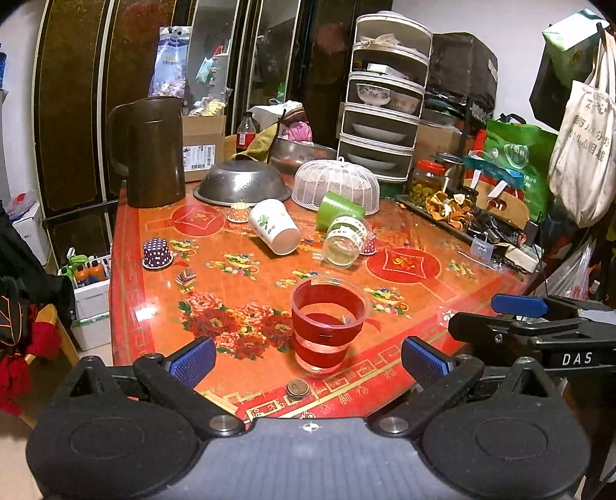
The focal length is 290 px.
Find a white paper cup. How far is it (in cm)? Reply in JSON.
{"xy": [274, 227], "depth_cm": 44.4}
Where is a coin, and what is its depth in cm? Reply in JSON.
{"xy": [297, 387], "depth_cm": 26.3}
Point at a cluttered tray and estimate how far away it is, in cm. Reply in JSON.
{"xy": [454, 208], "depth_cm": 71.6}
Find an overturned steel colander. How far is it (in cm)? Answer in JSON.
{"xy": [243, 185], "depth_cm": 65.1}
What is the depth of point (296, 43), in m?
1.11
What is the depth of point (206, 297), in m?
0.36
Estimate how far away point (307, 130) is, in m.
0.86
